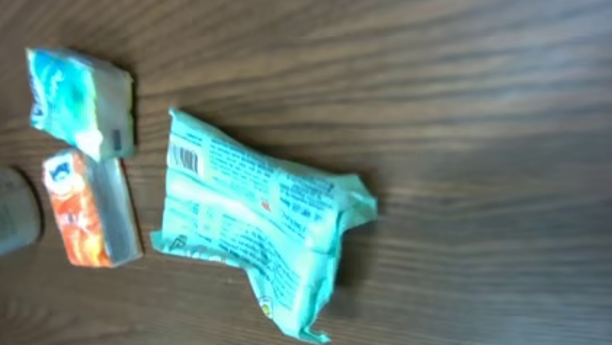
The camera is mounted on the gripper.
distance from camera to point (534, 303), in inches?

Depth: 6.9 inches.

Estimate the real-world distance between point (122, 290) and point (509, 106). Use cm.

Roughly 27.6 centimeters.

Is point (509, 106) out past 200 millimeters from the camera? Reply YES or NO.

NO

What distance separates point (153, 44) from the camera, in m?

That's 0.253 meters.

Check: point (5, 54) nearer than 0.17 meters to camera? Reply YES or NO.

NO

